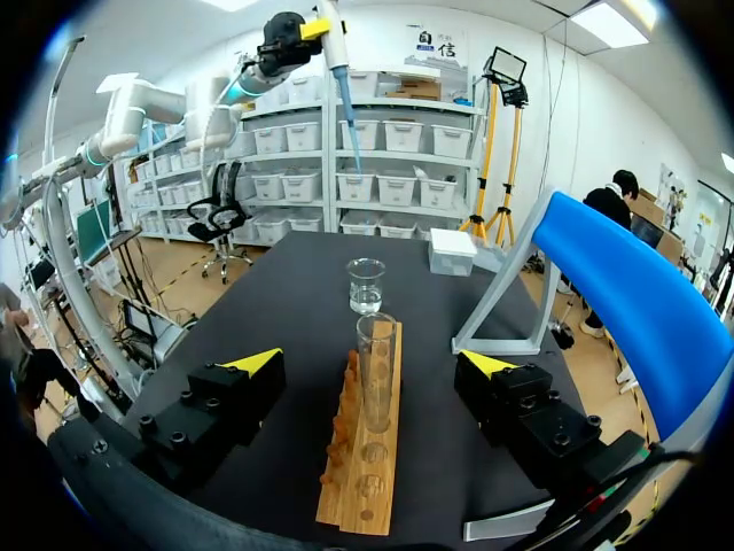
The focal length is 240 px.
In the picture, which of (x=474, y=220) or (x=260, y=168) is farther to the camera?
(x=260, y=168)

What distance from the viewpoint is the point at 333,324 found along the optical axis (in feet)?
1.339

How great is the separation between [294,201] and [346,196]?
455 mm

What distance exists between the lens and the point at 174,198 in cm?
213.3

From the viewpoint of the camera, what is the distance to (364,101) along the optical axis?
1.457m

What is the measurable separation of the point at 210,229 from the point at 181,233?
4.758 feet

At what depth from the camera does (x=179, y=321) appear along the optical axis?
1325mm

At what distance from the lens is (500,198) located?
206.2 centimetres

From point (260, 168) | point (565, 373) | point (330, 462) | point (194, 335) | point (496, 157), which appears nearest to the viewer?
point (330, 462)

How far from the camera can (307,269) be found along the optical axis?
565mm

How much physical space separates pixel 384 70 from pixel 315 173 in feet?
3.310

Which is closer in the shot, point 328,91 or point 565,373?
point 565,373

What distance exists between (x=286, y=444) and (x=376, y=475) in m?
0.141

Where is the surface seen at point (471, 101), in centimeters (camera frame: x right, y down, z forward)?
(90.5, -150.7, 167.3)

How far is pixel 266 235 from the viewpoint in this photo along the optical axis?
6.858 ft

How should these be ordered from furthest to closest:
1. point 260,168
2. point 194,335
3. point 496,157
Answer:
point 260,168, point 496,157, point 194,335

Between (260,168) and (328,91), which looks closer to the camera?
(328,91)

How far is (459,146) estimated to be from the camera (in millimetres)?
1528

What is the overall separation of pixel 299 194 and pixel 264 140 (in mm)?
601

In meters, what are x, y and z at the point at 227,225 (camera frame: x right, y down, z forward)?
(-1.116, -0.330, 1.617)

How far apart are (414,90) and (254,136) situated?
1439 mm

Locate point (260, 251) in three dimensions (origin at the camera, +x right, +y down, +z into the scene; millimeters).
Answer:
(-1134, -166, 2291)

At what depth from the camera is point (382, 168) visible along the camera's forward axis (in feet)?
6.809
